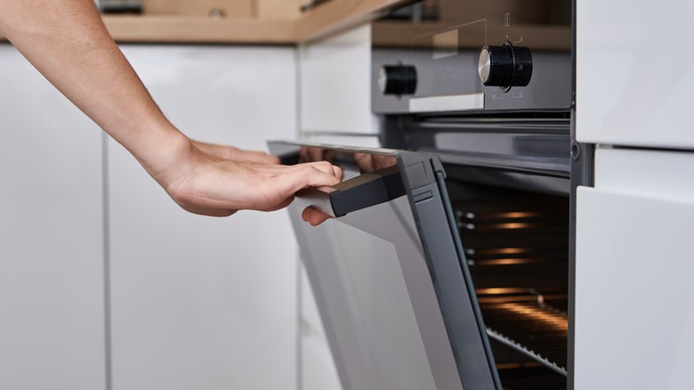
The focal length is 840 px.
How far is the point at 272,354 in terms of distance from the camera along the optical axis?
1.66m

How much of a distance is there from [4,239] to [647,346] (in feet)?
4.25

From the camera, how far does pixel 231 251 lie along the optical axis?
1620 millimetres

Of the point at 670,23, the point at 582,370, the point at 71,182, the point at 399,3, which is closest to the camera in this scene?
the point at 670,23

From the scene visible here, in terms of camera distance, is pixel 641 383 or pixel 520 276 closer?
pixel 641 383

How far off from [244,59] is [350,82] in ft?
1.27

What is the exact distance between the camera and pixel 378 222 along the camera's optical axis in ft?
2.41

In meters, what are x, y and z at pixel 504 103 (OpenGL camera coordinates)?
(0.14, 0.08, -0.77)

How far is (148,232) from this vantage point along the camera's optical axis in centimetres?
158

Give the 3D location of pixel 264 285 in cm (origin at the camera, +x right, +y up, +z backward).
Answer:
(-16, -18, -164)

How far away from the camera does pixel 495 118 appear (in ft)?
2.81

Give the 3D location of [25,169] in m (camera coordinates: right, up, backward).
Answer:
(-0.59, 0.05, -1.54)

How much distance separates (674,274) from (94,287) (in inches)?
49.9

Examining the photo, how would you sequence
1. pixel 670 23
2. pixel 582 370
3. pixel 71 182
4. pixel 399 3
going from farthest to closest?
pixel 71 182 → pixel 399 3 → pixel 582 370 → pixel 670 23

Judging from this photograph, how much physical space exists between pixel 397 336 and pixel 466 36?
312mm

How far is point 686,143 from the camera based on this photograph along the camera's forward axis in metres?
0.50

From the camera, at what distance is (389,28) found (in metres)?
1.09

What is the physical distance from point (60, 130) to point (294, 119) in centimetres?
43

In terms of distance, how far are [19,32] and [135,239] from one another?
90 cm

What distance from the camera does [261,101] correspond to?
162 cm

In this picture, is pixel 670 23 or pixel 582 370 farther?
pixel 582 370

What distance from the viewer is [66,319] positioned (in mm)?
1575

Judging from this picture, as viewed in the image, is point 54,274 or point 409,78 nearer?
point 409,78
